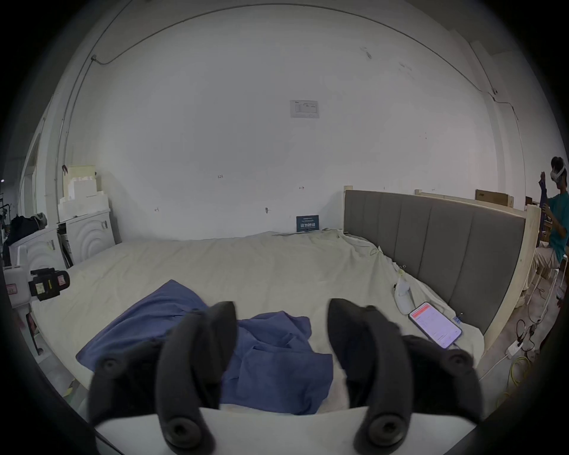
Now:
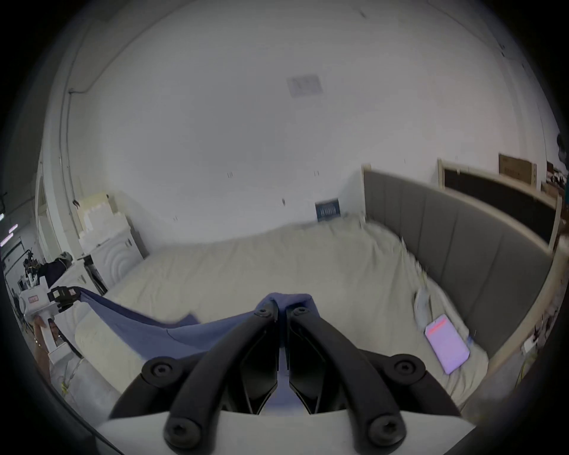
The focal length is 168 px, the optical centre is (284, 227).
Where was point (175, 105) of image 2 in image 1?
[185, 100]
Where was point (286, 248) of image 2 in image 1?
[264, 249]
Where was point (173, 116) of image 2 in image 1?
[180, 109]
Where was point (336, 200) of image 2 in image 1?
[316, 216]
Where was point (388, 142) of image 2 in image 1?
[370, 169]
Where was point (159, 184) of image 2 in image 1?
[150, 172]
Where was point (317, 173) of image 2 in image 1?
[302, 187]
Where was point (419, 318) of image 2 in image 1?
[401, 304]
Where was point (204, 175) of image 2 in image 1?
[195, 172]
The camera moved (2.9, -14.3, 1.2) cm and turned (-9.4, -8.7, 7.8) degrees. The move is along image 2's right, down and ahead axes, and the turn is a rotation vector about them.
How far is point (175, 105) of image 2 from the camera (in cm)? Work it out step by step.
Same point in image 1: (185, 100)
Lens distortion: too large to triangulate
Depth by eye ≈ 92.4 cm
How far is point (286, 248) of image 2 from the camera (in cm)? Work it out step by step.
Same point in image 1: (264, 249)
Lens distortion: small
Corrected for the turn = (264, 249) rotated by (9.4, 8.7, -7.8) degrees = (291, 222)
Disparity in y = 222 - 248 = -26 px
Pixels from centre = 222 - 227 = -5 px
Depth = (focal length · move down - pixels from centre · move ahead) / disparity = (168 · (-14.3) - (-5) · 1.2) / (-26) = (-2402.4 - (-6)) / (-26) = -2396.4 / (-26) = 92.2 cm
